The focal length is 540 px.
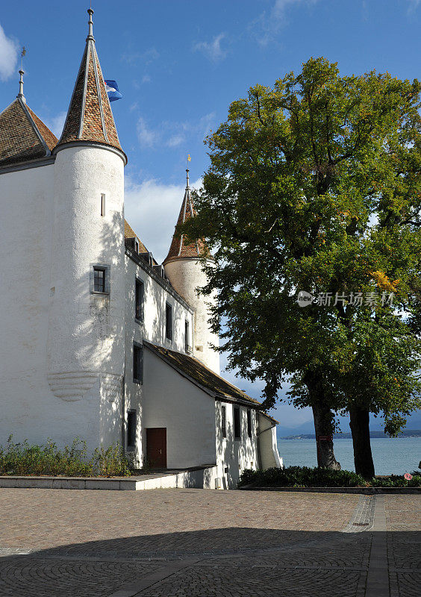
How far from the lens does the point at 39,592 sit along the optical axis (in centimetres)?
591

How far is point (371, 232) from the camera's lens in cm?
1916

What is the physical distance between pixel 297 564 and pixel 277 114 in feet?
57.5

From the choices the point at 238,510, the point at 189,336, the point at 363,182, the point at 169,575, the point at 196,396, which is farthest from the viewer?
the point at 189,336

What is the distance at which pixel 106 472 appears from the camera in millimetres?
18500

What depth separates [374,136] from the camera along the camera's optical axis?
21.1 metres

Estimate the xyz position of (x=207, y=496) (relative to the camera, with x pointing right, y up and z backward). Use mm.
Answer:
(-97, -5723, -15664)

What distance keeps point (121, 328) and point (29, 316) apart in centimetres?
374

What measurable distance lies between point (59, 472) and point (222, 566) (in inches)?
492

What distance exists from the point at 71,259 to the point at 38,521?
12.2 meters

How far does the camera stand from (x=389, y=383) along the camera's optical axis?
60.0 ft

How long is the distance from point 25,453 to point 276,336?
1008cm

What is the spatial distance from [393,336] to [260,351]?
464 centimetres

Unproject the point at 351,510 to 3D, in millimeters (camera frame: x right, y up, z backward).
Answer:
(3496, -5276, -13477)

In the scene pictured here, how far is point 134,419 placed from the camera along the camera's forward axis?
2380cm

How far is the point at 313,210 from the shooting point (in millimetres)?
19766

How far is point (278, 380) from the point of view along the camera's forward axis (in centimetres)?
2203

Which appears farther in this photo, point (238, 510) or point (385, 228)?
point (385, 228)

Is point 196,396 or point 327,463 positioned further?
point 196,396

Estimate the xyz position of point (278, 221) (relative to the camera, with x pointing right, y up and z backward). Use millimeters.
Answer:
(2687, 3073, -21578)

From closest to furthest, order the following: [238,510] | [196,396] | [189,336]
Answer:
[238,510]
[196,396]
[189,336]

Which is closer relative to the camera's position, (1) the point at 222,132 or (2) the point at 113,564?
(2) the point at 113,564

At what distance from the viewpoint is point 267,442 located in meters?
37.5
